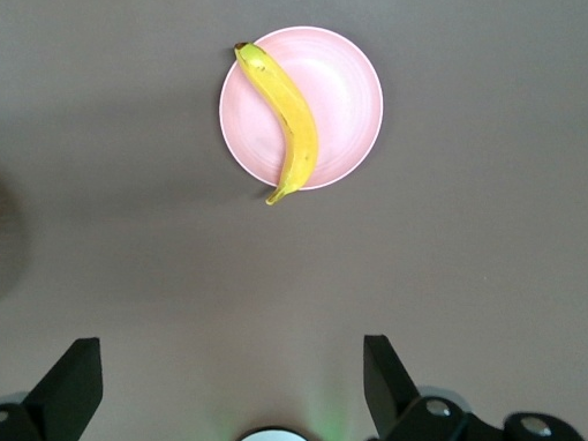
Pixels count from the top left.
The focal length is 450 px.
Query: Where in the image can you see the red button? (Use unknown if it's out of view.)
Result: unknown
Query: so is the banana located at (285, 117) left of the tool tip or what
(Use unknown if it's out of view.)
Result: no
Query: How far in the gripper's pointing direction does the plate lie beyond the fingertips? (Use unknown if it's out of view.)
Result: ~40.0 centimetres
